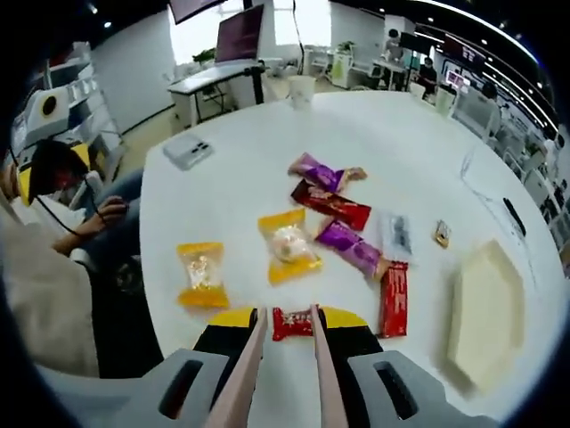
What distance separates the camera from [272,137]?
0.333 metres

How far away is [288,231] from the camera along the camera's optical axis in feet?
0.619

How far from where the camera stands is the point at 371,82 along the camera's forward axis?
268.8 cm

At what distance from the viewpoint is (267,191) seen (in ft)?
0.817

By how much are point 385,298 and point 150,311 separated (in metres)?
0.250

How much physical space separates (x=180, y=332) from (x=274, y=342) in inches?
3.85

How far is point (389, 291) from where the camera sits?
15.2 cm

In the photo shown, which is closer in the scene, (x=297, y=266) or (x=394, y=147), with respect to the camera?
(x=297, y=266)

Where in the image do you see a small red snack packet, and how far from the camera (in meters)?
[292, 323], 0.145 meters

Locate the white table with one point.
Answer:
[240,193]

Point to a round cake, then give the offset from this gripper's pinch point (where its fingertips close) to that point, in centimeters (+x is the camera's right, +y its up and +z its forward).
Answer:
(287, 245), offset (-1.2, 3.2, 5.2)

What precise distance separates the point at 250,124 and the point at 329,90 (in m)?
3.306

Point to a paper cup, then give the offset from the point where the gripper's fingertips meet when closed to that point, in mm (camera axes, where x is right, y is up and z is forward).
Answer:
(301, 89), offset (21, 379, 256)

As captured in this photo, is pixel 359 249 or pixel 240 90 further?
pixel 240 90

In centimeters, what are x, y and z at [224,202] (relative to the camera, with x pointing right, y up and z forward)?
(-8.4, 2.4, 24.1)

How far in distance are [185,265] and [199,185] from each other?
5.46 inches

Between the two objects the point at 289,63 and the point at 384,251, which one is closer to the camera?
the point at 384,251

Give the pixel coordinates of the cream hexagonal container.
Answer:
[485,314]

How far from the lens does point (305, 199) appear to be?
0.224 meters

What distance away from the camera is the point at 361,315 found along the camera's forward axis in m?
0.153

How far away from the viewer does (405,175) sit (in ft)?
0.865

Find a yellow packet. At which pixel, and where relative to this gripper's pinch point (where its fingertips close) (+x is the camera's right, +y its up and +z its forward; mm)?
[202,275], offset (-97, 1, 42)

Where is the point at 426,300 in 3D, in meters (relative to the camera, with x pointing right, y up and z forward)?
(0.149, -0.086, 0.151)
